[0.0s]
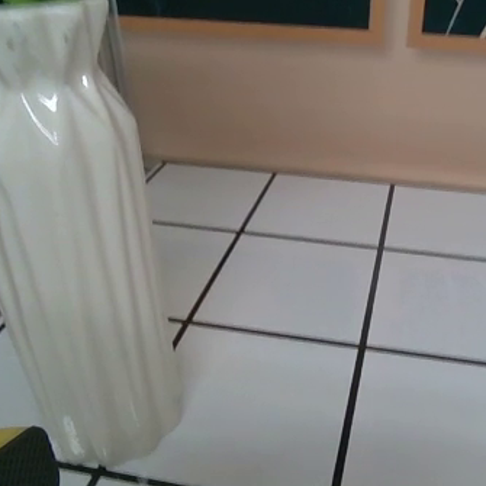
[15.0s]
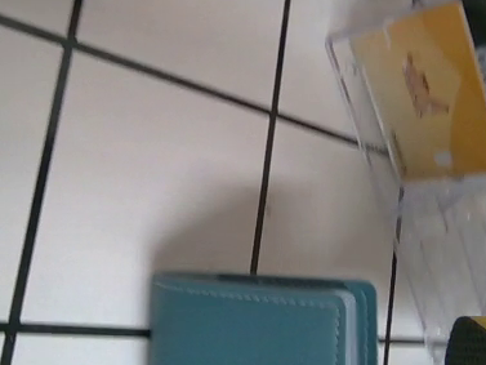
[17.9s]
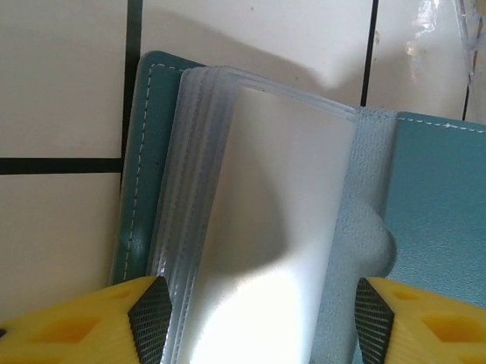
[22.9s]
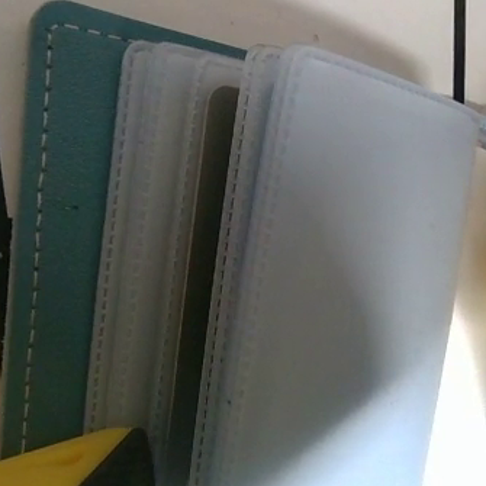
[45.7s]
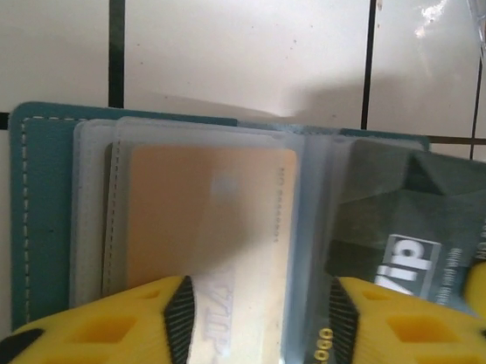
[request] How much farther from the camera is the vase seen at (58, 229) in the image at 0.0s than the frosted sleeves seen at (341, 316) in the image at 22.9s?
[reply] 0.081 m
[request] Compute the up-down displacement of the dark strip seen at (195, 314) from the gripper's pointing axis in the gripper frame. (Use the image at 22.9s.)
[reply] up 0.019 m
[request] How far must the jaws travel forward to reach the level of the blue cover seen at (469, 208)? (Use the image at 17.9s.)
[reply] approximately 0.019 m
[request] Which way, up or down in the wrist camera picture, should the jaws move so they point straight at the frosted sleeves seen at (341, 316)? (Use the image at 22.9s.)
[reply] up
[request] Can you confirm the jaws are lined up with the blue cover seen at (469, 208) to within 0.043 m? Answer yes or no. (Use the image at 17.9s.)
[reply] no
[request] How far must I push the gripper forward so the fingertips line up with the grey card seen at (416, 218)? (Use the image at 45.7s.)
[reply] approximately 0.020 m
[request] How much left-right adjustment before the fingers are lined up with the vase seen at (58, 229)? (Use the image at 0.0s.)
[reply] left 0.086 m
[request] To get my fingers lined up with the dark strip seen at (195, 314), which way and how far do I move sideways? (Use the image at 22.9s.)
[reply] left 0.023 m
